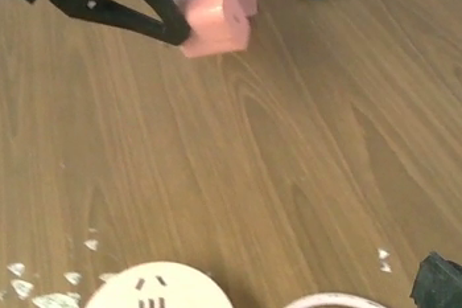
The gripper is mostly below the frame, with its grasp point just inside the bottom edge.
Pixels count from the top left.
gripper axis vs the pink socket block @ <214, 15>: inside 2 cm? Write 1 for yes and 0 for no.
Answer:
0
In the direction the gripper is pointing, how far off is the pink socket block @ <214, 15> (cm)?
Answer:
Still 24.8 cm.
